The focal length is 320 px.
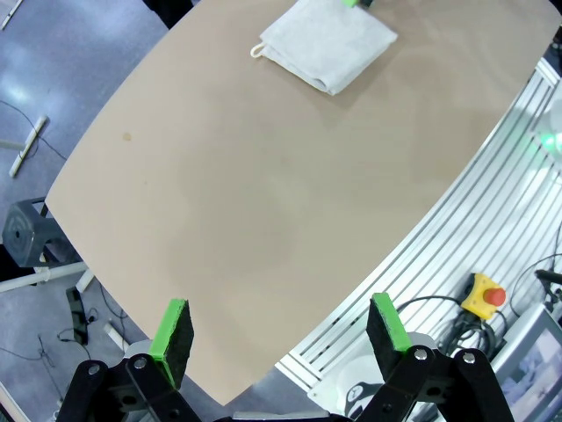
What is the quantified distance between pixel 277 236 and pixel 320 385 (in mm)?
384

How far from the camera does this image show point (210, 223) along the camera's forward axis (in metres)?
0.542

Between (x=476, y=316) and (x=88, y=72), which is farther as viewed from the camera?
(x=88, y=72)

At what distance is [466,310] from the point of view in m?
0.598

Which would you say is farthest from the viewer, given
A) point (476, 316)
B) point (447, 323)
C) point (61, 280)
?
point (61, 280)

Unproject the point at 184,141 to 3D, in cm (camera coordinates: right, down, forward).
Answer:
(-17.1, -13.6, 54.6)

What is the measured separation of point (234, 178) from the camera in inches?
21.08

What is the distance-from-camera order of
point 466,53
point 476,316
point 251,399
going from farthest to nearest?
point 251,399 > point 476,316 > point 466,53

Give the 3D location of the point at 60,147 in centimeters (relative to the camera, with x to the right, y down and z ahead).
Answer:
(-132.7, -41.9, 157.2)

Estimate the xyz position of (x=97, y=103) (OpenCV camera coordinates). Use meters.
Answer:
(-1.037, -0.646, 1.532)

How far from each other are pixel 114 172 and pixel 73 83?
156.2cm

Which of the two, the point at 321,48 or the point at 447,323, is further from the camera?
the point at 447,323

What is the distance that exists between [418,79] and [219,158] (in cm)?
38.0

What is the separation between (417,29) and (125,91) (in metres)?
0.586

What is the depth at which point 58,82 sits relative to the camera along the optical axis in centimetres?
157.3

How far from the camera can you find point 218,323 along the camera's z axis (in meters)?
0.543

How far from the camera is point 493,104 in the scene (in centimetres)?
47.3

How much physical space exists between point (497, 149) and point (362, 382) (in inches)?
23.07

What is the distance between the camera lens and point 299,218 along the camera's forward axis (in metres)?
0.523

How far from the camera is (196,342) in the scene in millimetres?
549

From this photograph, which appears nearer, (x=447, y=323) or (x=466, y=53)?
(x=466, y=53)

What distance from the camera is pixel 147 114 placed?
555 mm

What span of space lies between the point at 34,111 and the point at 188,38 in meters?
1.836
